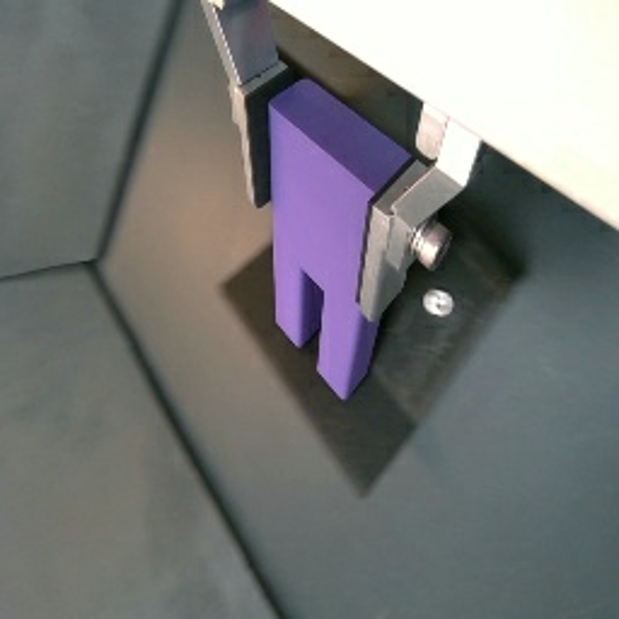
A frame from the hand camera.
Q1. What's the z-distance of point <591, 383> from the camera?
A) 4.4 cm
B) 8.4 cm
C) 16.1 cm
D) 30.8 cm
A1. C) 16.1 cm

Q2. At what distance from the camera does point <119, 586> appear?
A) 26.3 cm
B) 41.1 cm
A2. A) 26.3 cm

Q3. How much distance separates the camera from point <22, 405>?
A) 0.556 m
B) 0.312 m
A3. B) 0.312 m

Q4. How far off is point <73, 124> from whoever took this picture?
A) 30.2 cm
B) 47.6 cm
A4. A) 30.2 cm

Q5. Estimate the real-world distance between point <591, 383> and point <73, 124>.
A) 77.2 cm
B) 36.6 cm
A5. B) 36.6 cm

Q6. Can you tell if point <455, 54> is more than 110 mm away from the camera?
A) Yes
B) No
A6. B) No

